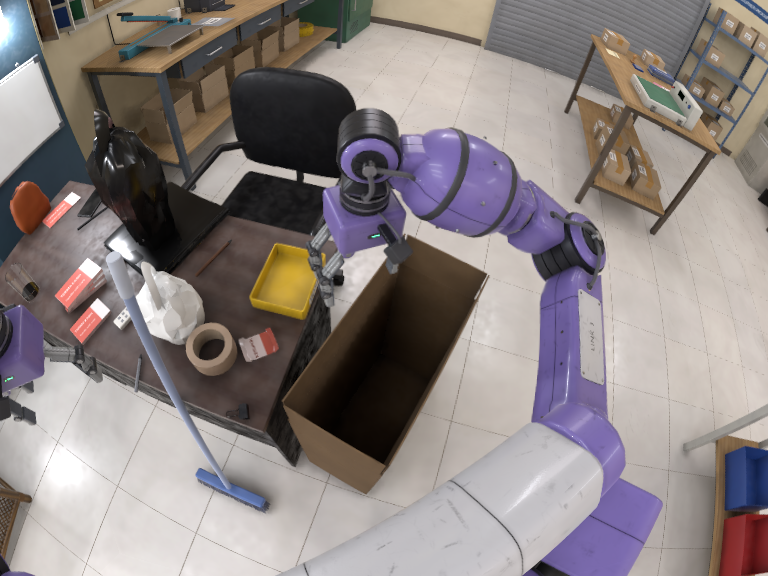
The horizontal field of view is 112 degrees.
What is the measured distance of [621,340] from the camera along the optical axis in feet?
6.072

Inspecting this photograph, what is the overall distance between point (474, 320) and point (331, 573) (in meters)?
1.718

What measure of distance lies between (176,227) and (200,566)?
1227 mm

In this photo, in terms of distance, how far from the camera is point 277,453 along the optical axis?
1401 mm

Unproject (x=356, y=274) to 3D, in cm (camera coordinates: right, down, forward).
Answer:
(-13.5, -6.6, 191.9)

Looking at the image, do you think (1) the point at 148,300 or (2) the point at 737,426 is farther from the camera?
(2) the point at 737,426

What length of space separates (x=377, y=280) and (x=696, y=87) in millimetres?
4625

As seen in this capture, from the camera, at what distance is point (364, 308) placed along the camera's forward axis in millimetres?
1024

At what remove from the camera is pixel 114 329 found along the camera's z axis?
0.837 meters

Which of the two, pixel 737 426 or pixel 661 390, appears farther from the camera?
pixel 661 390

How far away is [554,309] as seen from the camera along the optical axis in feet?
1.585

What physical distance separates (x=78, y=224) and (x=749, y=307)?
4067 millimetres

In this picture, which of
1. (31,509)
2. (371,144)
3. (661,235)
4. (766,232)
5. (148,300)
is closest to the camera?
(371,144)

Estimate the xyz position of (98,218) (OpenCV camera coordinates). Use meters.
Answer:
(-0.938, -0.228, 1.035)

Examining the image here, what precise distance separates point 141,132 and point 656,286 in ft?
11.634

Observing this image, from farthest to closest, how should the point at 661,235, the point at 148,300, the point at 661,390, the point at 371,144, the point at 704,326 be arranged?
the point at 661,235, the point at 704,326, the point at 661,390, the point at 148,300, the point at 371,144

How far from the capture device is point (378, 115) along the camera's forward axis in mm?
400

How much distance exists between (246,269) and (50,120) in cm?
112.6

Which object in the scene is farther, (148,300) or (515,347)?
(515,347)

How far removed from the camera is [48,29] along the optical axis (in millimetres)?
1036

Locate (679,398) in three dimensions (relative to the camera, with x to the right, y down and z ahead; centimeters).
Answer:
(162.9, 60.9, 167.1)

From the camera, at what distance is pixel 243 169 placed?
229.4 centimetres

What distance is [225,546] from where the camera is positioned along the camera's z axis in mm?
1162
